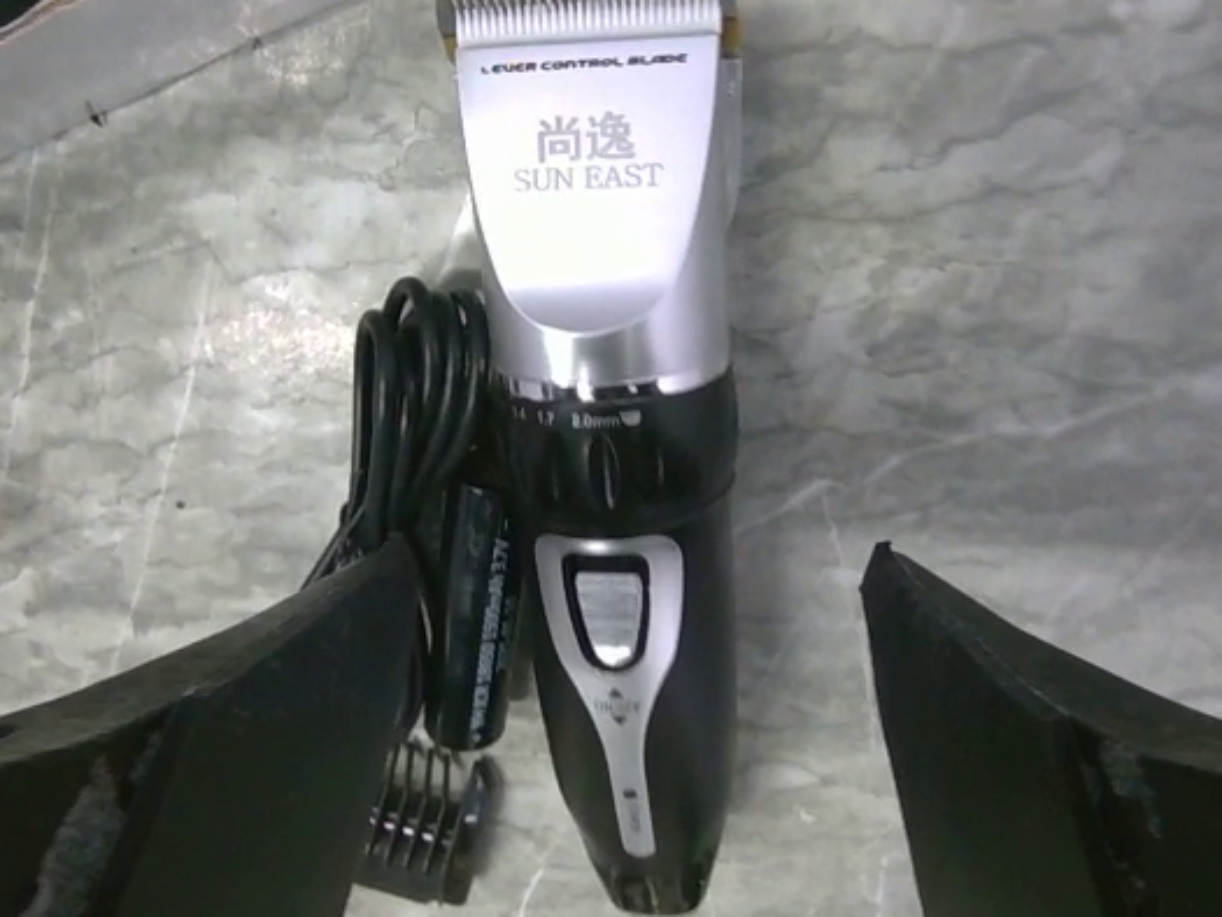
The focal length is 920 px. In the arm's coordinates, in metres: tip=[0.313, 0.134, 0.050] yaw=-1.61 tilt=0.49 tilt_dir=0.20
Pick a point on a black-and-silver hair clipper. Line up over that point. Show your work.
Black-and-silver hair clipper: pixel (606, 464)
Where the gripper would land: (636, 571)
Error right in the image: about -0.004 m
Error up in the image: about 0.020 m
Image right, in the arm's axes = (cos(yaw), sin(yaw)) = (cos(-1.61), sin(-1.61)) = (-0.039, -0.999)
Image up, in the arm's axes = (-sin(yaw), cos(yaw)) = (0.999, -0.039)
Move = error right * image right + error up * image up = -0.004 * (-0.039, -0.999) + 0.020 * (0.999, -0.039) = (0.020, 0.003) m
Target = tip + move = (0.313, 0.134) + (0.020, 0.003) = (0.333, 0.137) m
Length of the move = sqrt(0.020^2 + 0.003^2) = 0.02022 m
Already lined up (within 0.02 m)? 0.02022 >= 0.02, so no
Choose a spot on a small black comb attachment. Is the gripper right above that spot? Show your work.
Small black comb attachment: pixel (424, 818)
Where the gripper would land: (636, 571)
Error right in the image: about -0.059 m
Error up in the image: about -0.090 m
Image right, in the arm's axes = (cos(yaw), sin(yaw)) = (cos(-1.61), sin(-1.61)) = (-0.039, -0.999)
Image up, in the arm's axes = (-sin(yaw), cos(yaw)) = (0.999, -0.039)
Move = error right * image right + error up * image up = -0.059 * (-0.039, -0.999) + (-0.090) * (0.999, -0.039) = (-0.088, 0.062) m
Target = tip + move = (0.313, 0.134) + (-0.088, 0.062) = (0.225, 0.196) m
Length of the move = sqrt((-0.088)^2 + 0.062^2) = 0.108 m
Lined up (within 0.02 m)? 0.108 >= 0.02, so no
